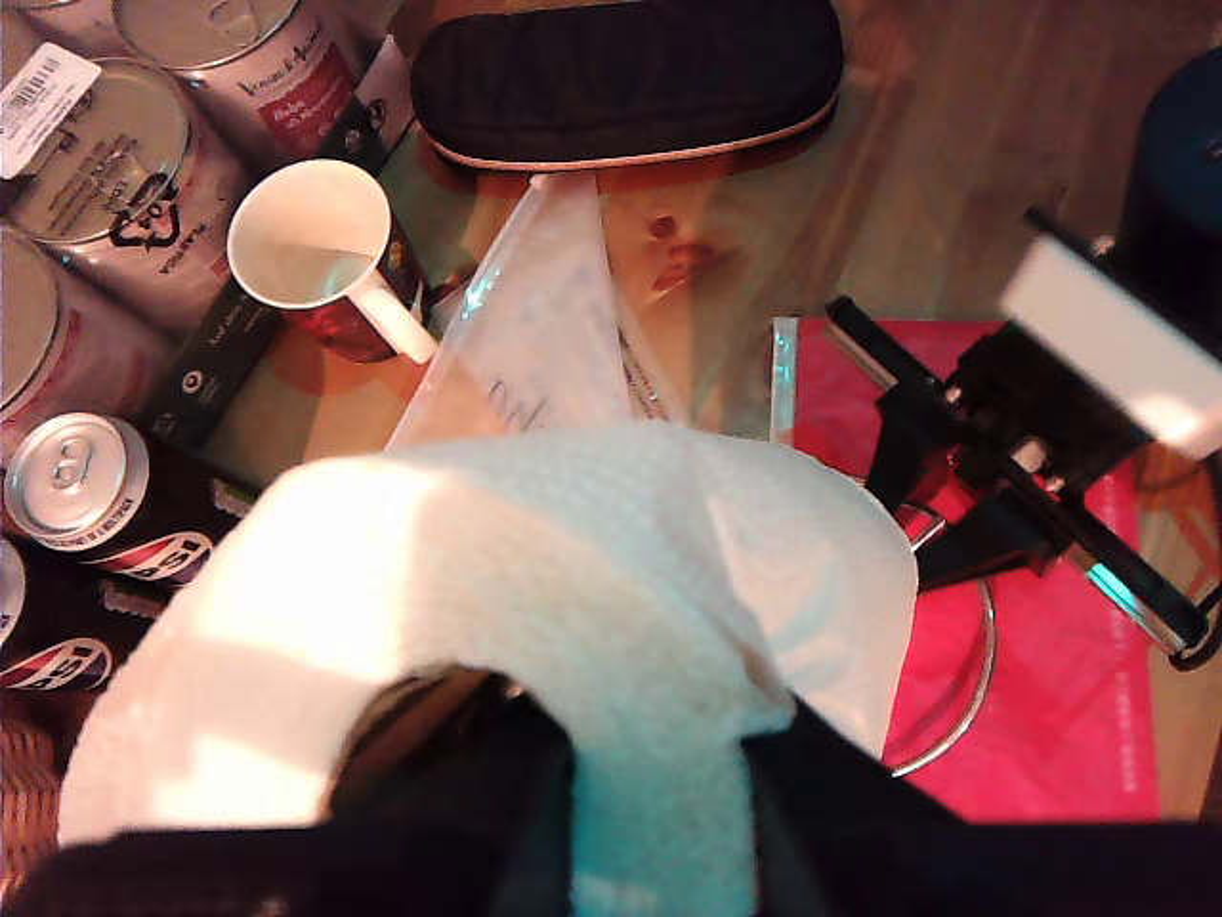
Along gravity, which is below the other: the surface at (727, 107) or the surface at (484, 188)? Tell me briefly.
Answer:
Of the surface at (727, 107) and the surface at (484, 188), the surface at (484, 188) is lower.
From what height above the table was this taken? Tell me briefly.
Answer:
The camera is 16.7 inches above the table.
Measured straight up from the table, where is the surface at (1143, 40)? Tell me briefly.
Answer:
Measured up from the table, the surface at (1143, 40) is at 0.0 inches.
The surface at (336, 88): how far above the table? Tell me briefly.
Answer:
Relative to the table, the height of the surface at (336, 88) is 2.6 inches.
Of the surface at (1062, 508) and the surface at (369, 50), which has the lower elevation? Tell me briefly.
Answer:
Of the surface at (1062, 508) and the surface at (369, 50), the surface at (369, 50) is lower.
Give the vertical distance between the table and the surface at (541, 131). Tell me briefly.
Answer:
Relative to the table, the height of the surface at (541, 131) is 1.5 inches.
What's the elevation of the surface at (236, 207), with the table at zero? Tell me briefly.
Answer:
Measured up from the table, the surface at (236, 207) is at 2.9 inches.
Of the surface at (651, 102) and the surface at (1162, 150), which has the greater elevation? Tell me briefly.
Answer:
Of the surface at (651, 102) and the surface at (1162, 150), the surface at (1162, 150) is higher.
